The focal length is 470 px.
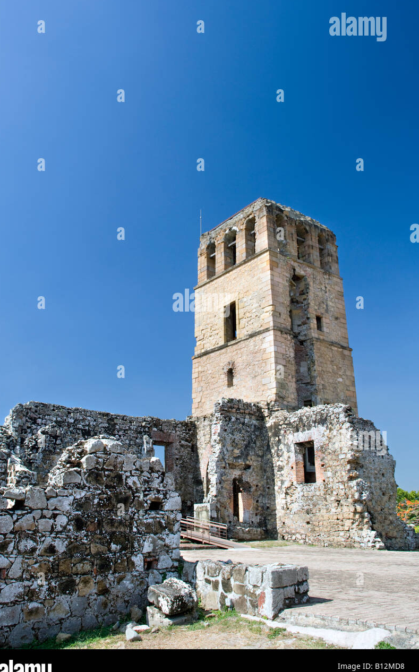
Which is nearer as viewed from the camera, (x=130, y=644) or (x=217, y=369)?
(x=130, y=644)

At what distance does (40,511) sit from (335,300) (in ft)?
62.8

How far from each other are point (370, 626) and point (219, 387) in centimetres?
1657

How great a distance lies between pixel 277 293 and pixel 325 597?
15157 mm

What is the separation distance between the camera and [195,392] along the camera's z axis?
22010 mm

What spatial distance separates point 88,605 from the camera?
519 centimetres

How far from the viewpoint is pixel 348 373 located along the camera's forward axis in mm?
21225

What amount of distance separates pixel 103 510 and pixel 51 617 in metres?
1.17

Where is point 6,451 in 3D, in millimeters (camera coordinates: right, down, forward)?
(-4220, 2406, 9650)

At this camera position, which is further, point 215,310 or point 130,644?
point 215,310

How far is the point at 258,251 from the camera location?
20760 mm

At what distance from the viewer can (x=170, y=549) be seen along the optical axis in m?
6.15

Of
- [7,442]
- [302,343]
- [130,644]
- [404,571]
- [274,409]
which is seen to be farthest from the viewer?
[302,343]

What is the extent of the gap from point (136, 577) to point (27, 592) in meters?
1.38

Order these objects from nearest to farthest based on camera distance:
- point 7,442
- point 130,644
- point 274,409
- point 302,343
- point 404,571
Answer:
point 130,644 < point 404,571 < point 7,442 < point 274,409 < point 302,343

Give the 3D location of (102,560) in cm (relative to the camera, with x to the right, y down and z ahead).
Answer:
(-124, 261, 545)

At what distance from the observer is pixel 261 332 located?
1928 cm

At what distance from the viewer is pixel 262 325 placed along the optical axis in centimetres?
1943

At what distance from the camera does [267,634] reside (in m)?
4.43

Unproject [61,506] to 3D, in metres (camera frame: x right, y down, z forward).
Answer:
(-1.67, 1.92, 5.26)

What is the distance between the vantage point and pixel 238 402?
16627mm

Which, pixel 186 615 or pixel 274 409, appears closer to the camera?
pixel 186 615

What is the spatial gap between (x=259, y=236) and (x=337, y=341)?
5918 millimetres
